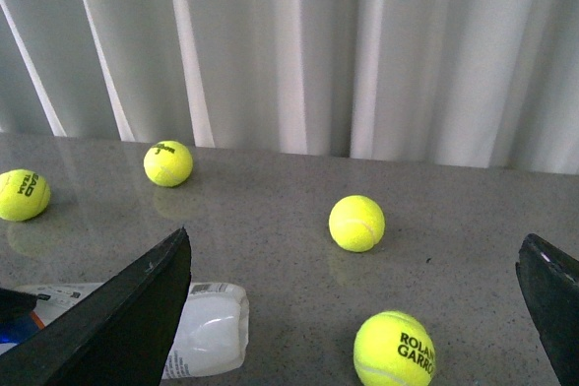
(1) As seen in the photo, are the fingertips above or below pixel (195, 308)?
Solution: above
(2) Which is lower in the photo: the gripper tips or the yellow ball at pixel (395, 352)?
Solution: the yellow ball at pixel (395, 352)
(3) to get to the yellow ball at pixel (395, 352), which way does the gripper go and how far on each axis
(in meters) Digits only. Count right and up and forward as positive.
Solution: [0.053, -0.213, 0.109]
